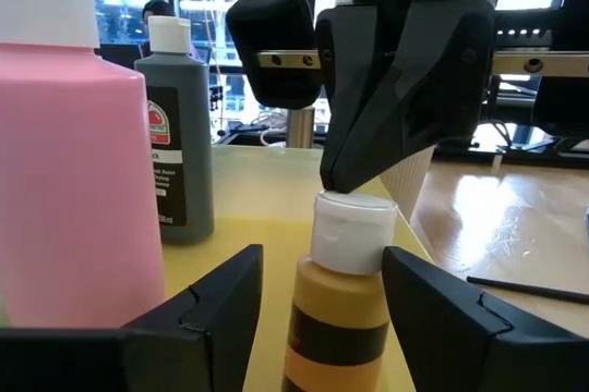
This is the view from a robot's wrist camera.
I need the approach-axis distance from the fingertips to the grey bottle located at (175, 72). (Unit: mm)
Approximately 142 mm

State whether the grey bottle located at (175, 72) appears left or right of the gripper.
Left

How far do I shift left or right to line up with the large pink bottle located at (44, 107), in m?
Left 0.074 m

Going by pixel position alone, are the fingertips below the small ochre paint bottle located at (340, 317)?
No

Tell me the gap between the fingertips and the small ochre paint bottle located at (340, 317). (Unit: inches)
Approximately 0.7 in

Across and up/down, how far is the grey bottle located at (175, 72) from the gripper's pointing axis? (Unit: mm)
Left 83 mm, up 55 mm

